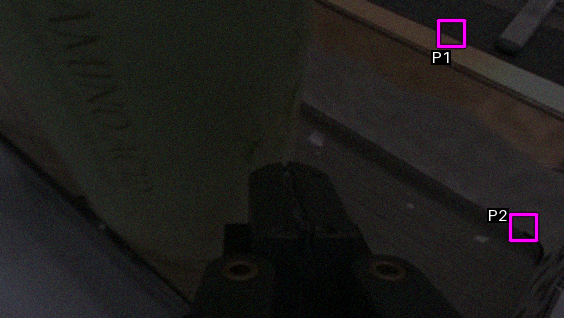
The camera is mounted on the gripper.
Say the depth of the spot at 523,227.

9.1 inches

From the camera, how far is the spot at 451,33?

52.1 inches

